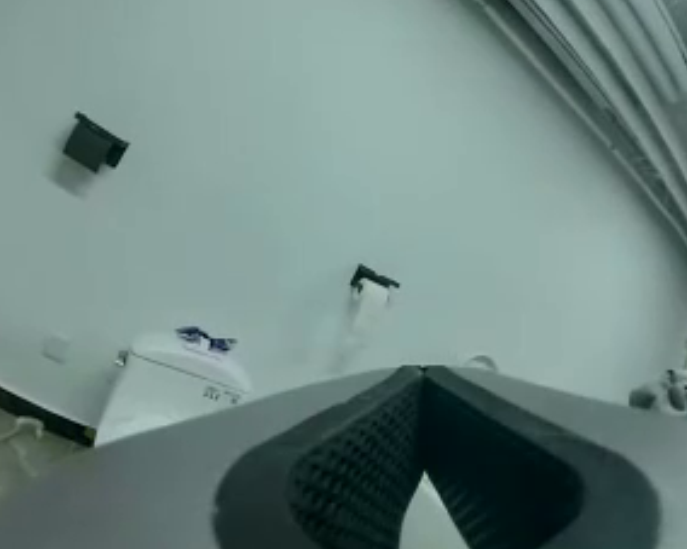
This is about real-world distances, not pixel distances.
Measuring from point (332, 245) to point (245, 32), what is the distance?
88.1 centimetres

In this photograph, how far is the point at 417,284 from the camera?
1640 millimetres

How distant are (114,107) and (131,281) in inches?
23.25

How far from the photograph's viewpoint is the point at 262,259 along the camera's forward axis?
138.3cm

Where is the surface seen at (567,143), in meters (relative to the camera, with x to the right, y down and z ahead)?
(1.326, -0.746, 1.801)

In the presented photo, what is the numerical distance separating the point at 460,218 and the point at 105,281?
1.47 meters

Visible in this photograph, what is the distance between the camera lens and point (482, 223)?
169.5 cm

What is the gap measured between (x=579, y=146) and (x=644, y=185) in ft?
2.46

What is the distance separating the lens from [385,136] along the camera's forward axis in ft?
4.69

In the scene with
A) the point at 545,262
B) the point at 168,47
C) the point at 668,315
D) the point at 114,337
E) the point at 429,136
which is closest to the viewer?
the point at 168,47

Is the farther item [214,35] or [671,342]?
[671,342]

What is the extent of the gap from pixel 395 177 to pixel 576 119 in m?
1.35

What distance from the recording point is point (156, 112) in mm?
1136

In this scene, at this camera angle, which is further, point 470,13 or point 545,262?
point 545,262

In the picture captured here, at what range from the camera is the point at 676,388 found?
26.9cm

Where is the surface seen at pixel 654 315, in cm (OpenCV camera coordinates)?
(278.8, 52.4, 265.4)

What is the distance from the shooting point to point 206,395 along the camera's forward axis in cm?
112.0

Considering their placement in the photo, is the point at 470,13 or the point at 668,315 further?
the point at 668,315

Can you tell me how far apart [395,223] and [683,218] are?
8.817 feet

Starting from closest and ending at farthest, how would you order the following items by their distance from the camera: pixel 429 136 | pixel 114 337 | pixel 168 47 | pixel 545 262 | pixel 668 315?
pixel 168 47, pixel 114 337, pixel 429 136, pixel 545 262, pixel 668 315

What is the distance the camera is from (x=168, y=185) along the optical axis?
1.21 meters

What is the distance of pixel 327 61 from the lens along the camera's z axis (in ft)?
4.18

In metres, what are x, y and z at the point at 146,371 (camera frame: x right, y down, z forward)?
(-0.564, 0.289, 1.035)
